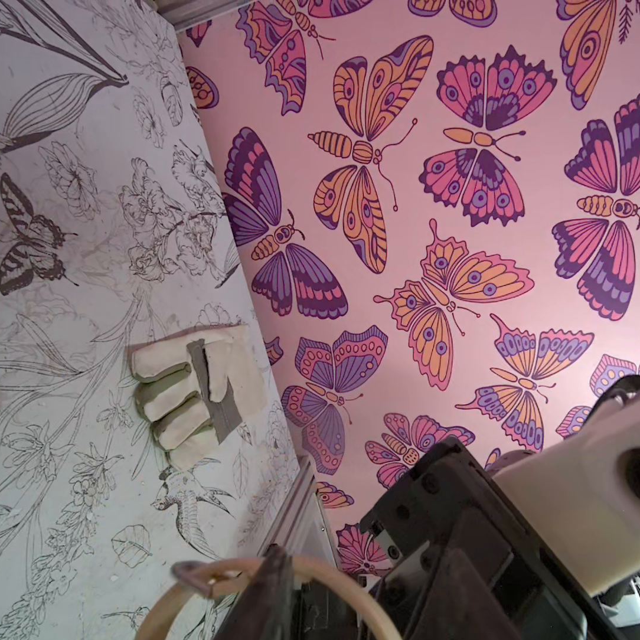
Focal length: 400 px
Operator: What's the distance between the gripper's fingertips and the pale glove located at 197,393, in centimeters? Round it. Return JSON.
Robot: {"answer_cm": 43}
